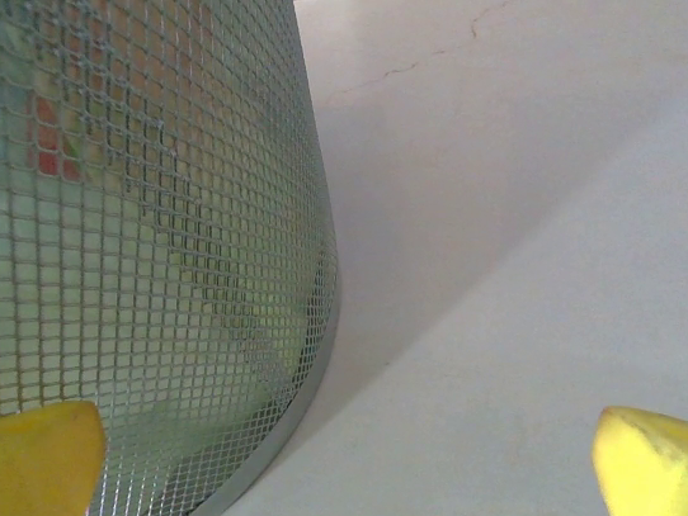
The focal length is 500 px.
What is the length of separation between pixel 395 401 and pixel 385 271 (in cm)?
5.7

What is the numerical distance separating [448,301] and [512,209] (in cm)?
5.6

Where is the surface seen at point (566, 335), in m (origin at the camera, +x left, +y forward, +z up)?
(-0.080, 0.178, -0.028)

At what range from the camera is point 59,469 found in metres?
0.082

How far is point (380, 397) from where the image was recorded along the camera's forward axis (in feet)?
0.576

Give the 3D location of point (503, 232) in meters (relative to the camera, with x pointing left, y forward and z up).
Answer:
(-0.068, 0.212, 0.011)

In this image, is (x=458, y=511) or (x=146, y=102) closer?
(x=146, y=102)

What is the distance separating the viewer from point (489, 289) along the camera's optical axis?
0.195 m

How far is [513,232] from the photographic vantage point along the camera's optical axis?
21.1 centimetres

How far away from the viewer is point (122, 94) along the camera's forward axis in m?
0.093

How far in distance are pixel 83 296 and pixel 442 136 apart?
0.203 m

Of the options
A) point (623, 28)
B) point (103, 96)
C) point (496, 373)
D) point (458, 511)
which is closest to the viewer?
point (103, 96)

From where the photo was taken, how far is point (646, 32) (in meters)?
0.285

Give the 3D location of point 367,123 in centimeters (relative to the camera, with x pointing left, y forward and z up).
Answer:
(-1.3, 27.6, 7.5)

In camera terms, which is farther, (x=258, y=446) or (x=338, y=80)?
(x=338, y=80)

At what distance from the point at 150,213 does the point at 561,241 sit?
16.4 cm

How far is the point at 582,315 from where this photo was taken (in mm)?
182

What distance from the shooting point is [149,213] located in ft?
0.343

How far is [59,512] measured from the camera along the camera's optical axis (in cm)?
8.3

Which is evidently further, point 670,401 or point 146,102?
point 670,401

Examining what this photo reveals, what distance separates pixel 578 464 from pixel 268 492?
0.097 meters

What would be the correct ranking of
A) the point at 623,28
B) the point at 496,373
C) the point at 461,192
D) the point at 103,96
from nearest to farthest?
the point at 103,96 → the point at 496,373 → the point at 461,192 → the point at 623,28

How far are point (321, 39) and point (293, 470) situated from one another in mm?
287
